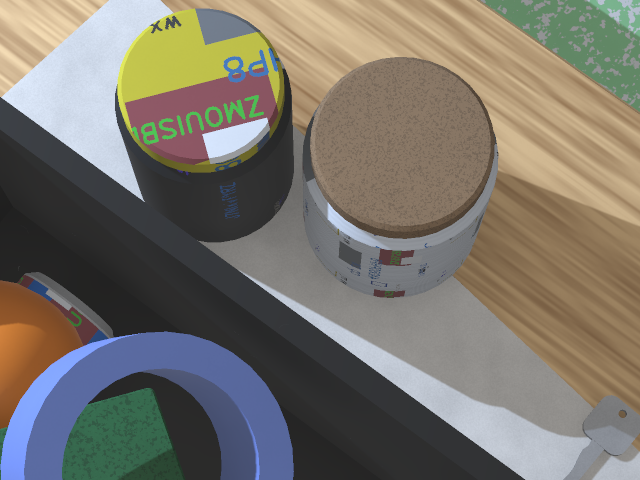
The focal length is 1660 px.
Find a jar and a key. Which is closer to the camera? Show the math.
Jar: pixel (397, 176), depth: about 71.1 cm
Key: pixel (606, 433), depth: about 79.3 cm
Depths: 71.1 < 79.3
Closer: jar
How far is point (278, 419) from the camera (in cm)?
63.7
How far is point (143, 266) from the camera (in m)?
0.712
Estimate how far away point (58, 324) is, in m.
0.694
